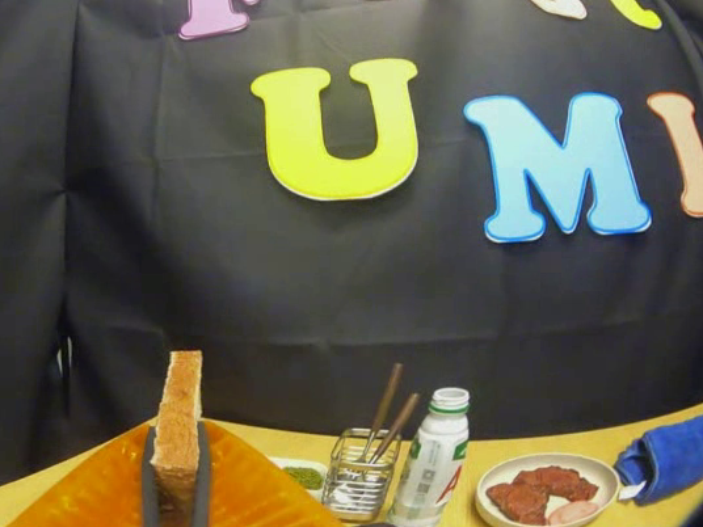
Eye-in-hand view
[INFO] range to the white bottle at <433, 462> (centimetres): 37.4
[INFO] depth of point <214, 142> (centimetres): 78.1
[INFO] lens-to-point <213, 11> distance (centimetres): 81.9
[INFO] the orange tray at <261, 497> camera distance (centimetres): 9.2
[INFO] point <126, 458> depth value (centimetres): 10.0
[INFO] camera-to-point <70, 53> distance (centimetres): 79.5
